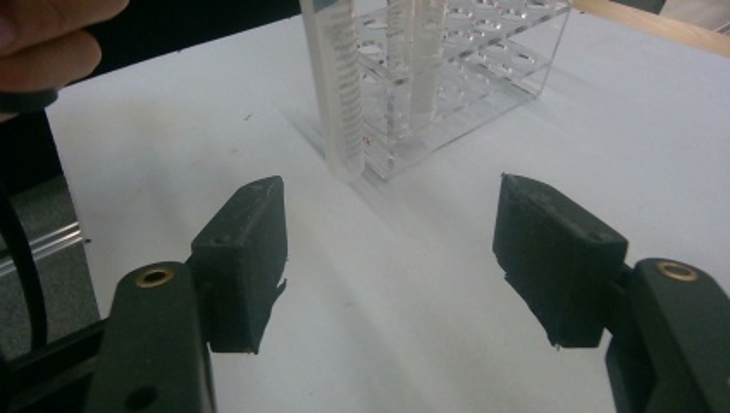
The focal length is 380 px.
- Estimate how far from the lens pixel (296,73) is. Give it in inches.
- 13.3in
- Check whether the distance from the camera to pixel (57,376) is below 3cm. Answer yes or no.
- no
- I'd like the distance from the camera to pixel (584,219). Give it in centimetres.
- 7.7cm
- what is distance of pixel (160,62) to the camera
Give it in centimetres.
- 36.5cm
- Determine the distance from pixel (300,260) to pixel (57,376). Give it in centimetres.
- 14.7cm
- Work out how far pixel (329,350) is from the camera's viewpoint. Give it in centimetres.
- 17.4cm
